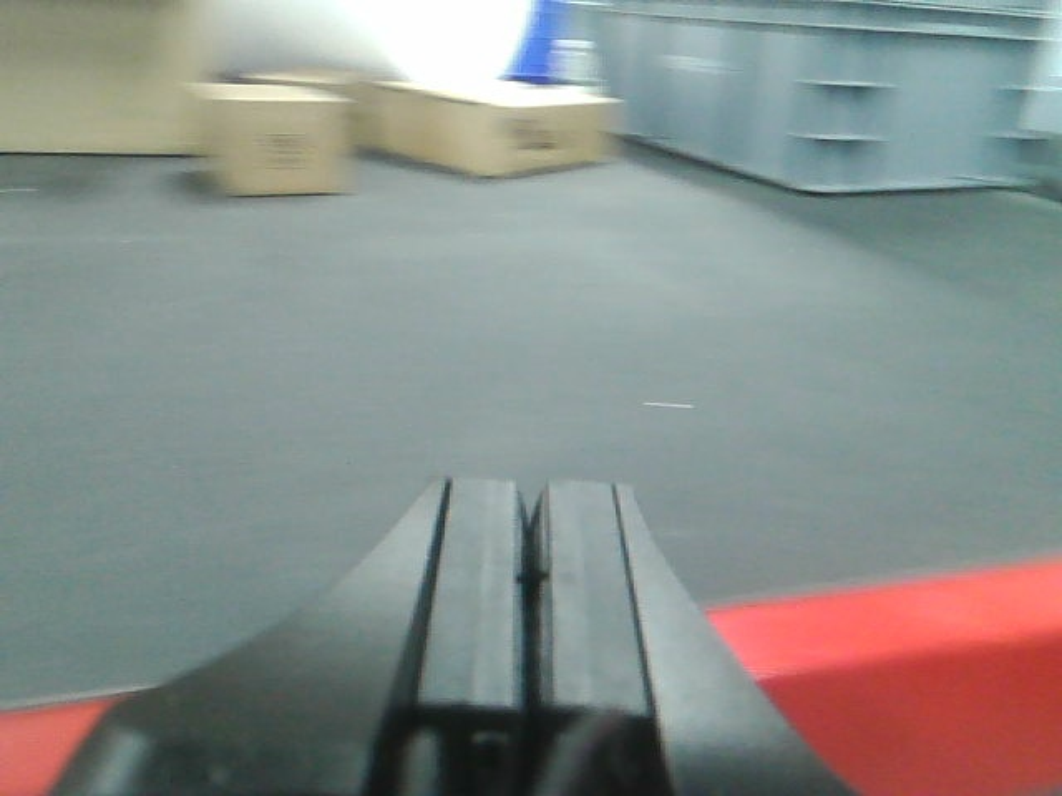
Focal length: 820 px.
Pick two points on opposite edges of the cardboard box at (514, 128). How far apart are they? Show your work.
Real span ≈ 29.4 cm
Opposite edges: (380, 128), (609, 128)
Span in pixels = 609 − 380 = 229 px
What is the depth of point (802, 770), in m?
0.061
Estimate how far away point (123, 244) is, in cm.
66.8
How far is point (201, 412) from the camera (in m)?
0.419
